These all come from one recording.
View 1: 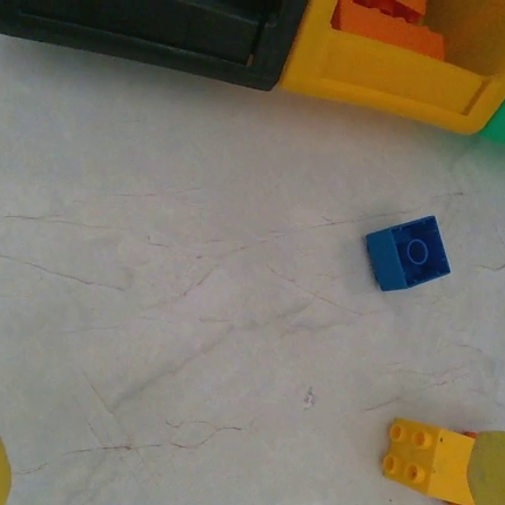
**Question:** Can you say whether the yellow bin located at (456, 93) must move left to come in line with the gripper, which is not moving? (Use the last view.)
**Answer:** yep

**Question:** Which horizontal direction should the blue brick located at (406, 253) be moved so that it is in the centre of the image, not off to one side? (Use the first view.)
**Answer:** left

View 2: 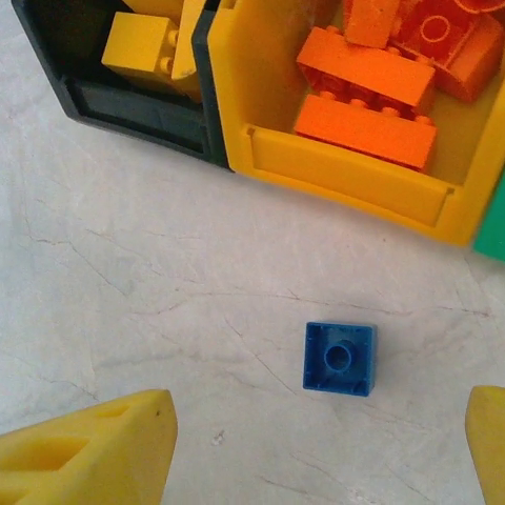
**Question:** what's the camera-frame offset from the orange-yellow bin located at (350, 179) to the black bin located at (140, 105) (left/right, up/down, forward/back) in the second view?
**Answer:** 10.6 cm to the left, then 4.5 cm up, then 3.5 cm forward

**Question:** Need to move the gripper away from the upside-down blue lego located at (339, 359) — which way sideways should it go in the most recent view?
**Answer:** left

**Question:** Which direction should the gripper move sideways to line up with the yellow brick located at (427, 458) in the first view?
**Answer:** right

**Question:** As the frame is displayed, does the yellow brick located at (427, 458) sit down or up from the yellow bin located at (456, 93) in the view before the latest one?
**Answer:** down

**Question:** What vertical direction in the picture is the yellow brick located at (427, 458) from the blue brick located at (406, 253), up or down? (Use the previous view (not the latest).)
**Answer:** down

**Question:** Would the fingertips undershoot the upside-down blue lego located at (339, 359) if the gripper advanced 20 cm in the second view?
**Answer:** nope

